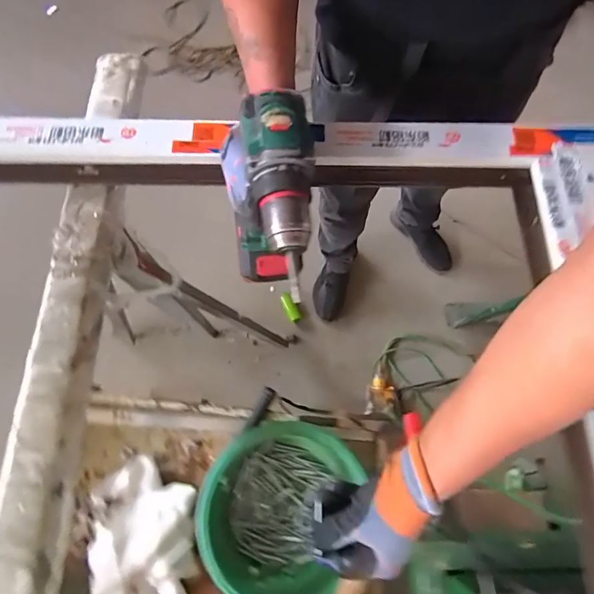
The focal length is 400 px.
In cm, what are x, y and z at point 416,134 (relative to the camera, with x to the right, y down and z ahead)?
(14.1, -19.2, 45.8)

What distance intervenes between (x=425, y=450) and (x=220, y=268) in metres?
0.898

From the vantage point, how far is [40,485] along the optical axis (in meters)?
0.415

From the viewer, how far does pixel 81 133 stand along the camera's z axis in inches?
18.20

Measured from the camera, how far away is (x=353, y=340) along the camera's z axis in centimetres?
130.6

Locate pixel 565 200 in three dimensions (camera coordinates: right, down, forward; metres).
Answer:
(0.302, -0.109, 0.434)

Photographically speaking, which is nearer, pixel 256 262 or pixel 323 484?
pixel 256 262

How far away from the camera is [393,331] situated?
130.1 centimetres

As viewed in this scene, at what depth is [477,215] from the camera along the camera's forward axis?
1.359 metres

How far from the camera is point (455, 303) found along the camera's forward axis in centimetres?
130.5

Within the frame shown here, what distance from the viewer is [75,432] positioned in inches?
17.63

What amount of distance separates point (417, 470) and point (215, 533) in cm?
34.5

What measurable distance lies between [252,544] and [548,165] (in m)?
0.619

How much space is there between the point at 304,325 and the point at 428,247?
0.478m

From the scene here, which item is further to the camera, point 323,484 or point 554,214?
point 323,484

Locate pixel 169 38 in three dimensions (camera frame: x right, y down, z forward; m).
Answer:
(-0.640, -1.307, 1.979)

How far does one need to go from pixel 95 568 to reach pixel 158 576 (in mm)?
78

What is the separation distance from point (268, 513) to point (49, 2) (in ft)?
7.599

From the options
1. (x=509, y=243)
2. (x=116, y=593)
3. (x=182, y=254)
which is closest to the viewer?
(x=116, y=593)

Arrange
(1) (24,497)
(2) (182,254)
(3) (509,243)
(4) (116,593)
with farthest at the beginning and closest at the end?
(3) (509,243) → (2) (182,254) → (4) (116,593) → (1) (24,497)

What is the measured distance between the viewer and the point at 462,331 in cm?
123.6

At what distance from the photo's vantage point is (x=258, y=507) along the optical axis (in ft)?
1.978

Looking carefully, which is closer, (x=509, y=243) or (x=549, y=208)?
(x=549, y=208)
